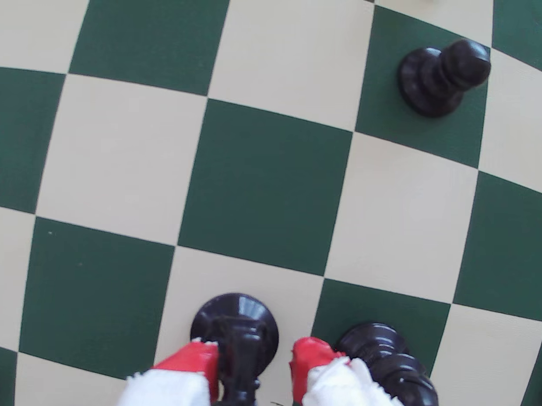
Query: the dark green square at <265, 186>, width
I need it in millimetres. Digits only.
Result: 36
